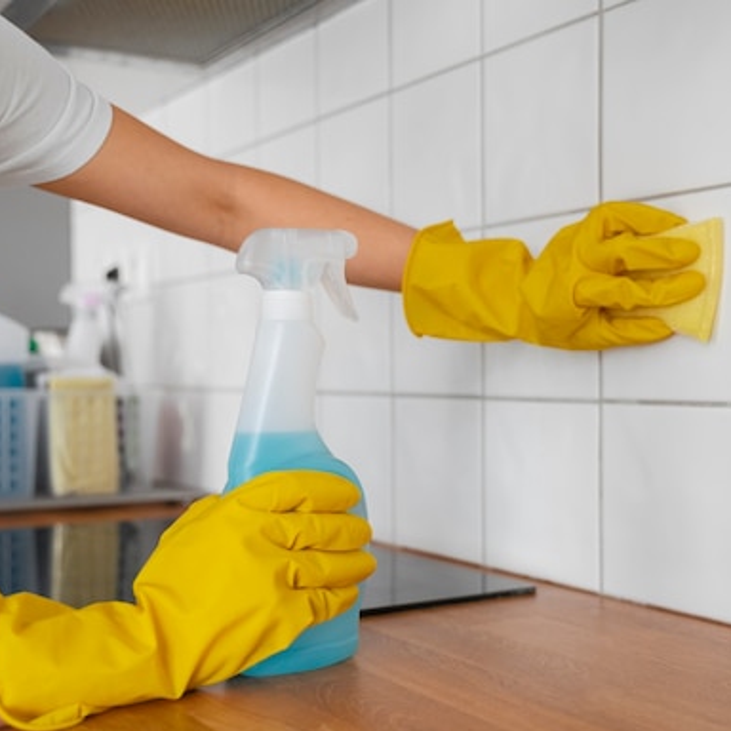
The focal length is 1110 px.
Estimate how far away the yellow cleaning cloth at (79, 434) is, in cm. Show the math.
Edge pixels: (81, 374), (85, 495)
Physical size: about 18.0 cm
Size in the image = sqrt((85 - 81)^2 + (495 - 374)^2) = 121 px
Depth = focal length * physical size / size in the image = 1110 * 18.0 / 121 = 165.1 cm
